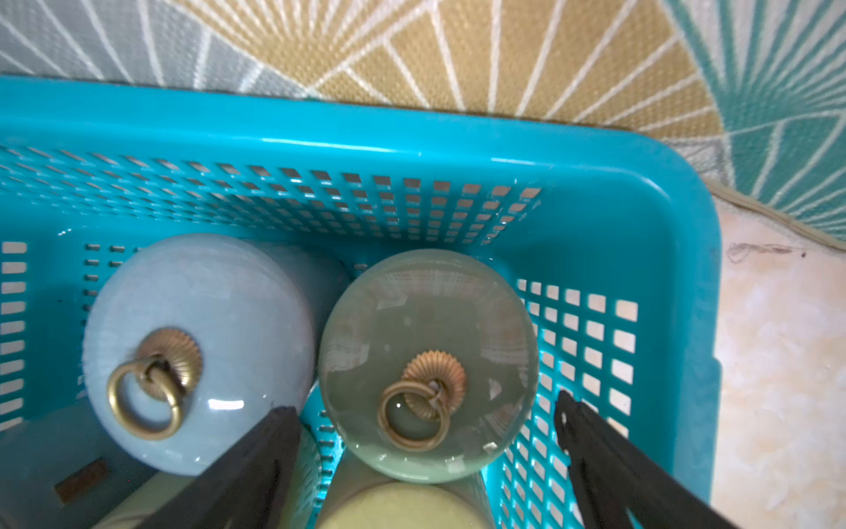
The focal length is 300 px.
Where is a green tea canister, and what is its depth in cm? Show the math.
Pixel: (428, 321)
Edges: (318, 366), (538, 366)
Size in the image = 538 - 318 = 220 px
True size ≈ 7.8 cm
Depth = focal length × true size / size in the image = 300 × 7.8 / 220 = 10.6 cm
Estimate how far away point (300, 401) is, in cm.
10.9
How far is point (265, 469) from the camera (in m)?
0.081
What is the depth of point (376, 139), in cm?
8.9
